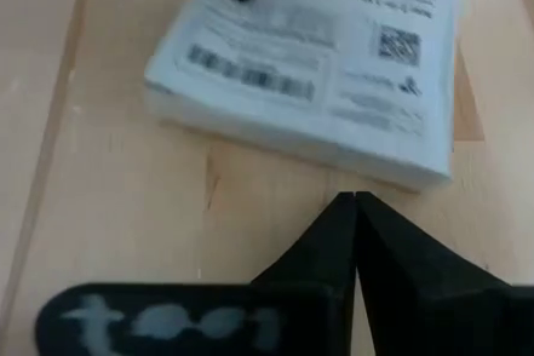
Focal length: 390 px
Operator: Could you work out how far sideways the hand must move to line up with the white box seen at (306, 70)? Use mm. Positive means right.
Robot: -15
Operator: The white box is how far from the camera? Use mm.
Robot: 123
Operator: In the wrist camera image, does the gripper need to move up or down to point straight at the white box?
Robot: up
